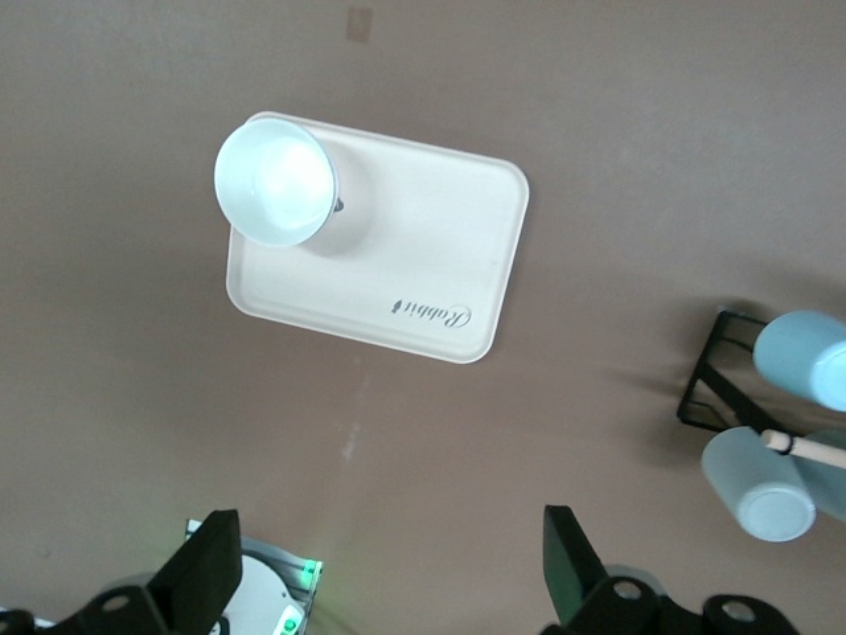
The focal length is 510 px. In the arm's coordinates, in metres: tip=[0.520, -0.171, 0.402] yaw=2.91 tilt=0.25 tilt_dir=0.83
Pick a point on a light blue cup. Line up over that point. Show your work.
Light blue cup: at (756, 482)
Going straight down, the gripper lands at: (463, 266)
Gap right in the image ~ 0.250 m
Gap up in the image ~ -0.149 m
Image right, in the arm's axes = (cos(yaw), sin(yaw)) = (cos(2.91), sin(2.91)) = (-0.973, 0.230)
Image up, in the arm's axes = (-sin(yaw), cos(yaw)) = (-0.230, -0.973)
Move = gap right * image right + gap up * image up = 0.250 * (-0.973, 0.230) + (-0.149) * (-0.230, -0.973) = (-0.209, 0.202) m
New position = tip + move = (0.520, -0.171) + (-0.209, 0.202) = (0.311, 0.031) m
Distance to move = sqrt((-0.209)**2 + 0.202**2) = 0.291 m
Lined up already (within 0.02 m)? 0.291 >= 0.02, so no
